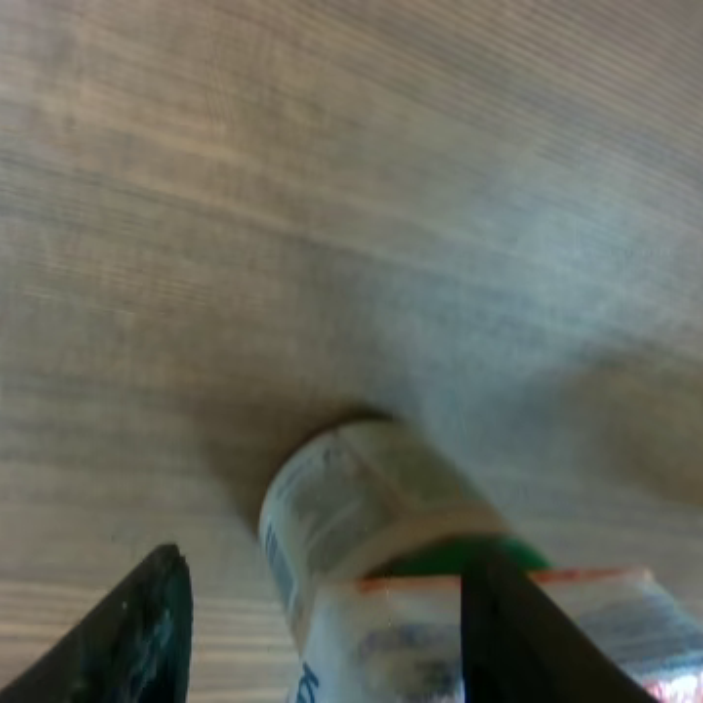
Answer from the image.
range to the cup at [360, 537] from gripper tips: 6 centimetres.
